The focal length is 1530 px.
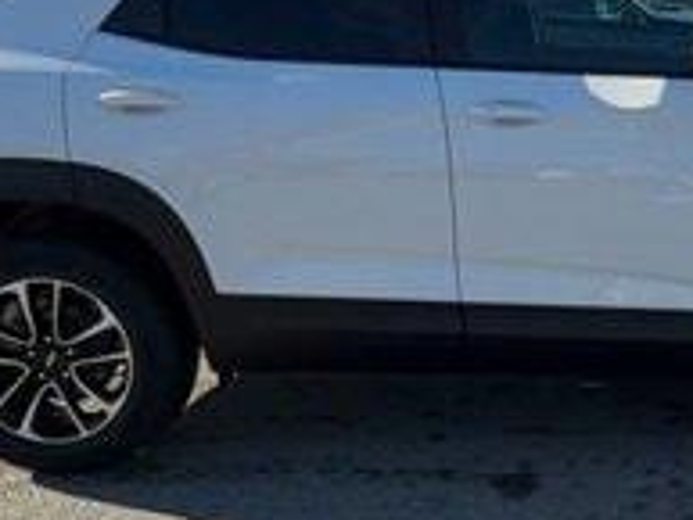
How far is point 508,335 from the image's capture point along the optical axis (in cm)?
480

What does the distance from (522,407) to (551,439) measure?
0.38 metres

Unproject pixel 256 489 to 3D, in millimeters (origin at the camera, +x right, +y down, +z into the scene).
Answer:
(-282, 739, 5018)

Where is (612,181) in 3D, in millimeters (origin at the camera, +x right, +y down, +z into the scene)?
(813, -241, 4611)

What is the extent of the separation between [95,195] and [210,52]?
23.0 inches

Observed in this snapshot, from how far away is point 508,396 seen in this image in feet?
19.2

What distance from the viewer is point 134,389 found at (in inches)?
201

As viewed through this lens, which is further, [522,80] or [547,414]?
[547,414]

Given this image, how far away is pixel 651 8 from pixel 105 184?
1.81 metres

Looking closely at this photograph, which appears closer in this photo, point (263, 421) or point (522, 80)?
point (522, 80)

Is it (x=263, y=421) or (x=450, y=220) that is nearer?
(x=450, y=220)

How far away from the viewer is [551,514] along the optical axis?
467 centimetres

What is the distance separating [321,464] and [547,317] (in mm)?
982

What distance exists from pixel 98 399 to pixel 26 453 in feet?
0.99

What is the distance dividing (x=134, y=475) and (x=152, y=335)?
493 mm

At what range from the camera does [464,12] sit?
4776 mm

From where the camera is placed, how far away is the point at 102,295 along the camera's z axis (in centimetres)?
506

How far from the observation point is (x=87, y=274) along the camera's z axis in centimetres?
506

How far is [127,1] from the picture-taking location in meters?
4.98

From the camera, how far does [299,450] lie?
537 centimetres

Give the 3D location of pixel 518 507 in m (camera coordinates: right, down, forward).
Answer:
(0.54, 0.77, 4.74)
